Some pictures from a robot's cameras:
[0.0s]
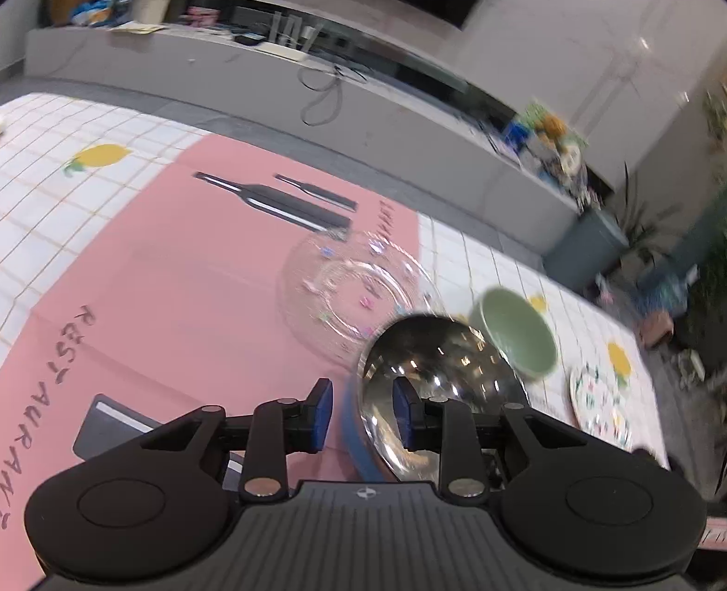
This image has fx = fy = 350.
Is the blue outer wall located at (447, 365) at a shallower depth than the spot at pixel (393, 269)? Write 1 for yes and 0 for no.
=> 1
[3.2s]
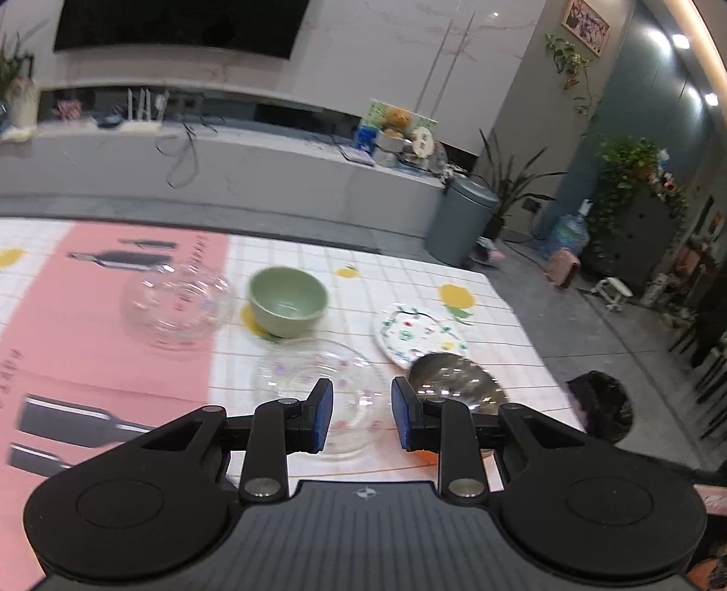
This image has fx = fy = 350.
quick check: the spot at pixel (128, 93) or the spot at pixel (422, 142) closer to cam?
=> the spot at pixel (128, 93)
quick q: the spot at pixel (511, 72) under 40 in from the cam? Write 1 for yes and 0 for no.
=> 0
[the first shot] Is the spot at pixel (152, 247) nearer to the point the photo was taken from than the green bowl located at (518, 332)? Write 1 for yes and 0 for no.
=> 1
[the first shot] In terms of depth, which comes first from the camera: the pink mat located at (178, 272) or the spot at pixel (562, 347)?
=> the pink mat located at (178, 272)
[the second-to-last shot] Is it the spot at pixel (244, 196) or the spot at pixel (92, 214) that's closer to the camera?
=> the spot at pixel (92, 214)
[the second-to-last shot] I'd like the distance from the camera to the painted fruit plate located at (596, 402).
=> 14 in
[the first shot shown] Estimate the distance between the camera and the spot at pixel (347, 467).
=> 8 in
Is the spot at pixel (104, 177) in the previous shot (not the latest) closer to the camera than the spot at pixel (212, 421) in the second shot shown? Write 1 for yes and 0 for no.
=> 0
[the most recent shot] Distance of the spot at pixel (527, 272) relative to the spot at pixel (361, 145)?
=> 49 in
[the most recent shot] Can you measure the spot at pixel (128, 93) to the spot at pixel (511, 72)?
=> 77 in
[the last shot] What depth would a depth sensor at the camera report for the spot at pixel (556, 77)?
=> 61 in
